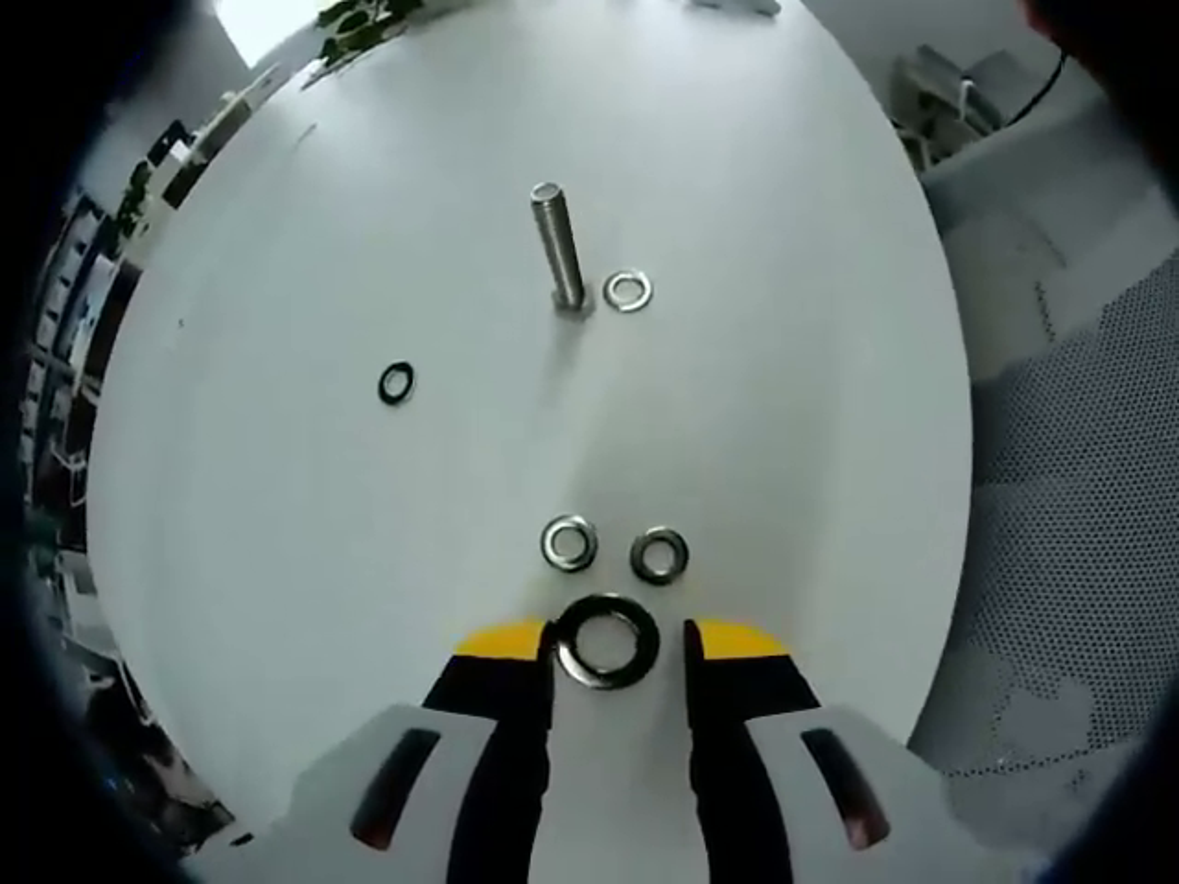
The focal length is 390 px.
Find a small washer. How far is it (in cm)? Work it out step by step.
Position in the image: (656, 535)
Endpoints: (630, 556), (688, 556)
Apparent span = 688 - 630 = 58 px
True span ~ 1.9 cm
Depth = focal length * true span / apparent span = 390 * 1.9 / 58 = 12.8 cm
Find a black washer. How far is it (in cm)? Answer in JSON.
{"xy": [398, 369], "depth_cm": 14.2}
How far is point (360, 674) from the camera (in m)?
0.120
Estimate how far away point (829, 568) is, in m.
0.123
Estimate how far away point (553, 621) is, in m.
0.123
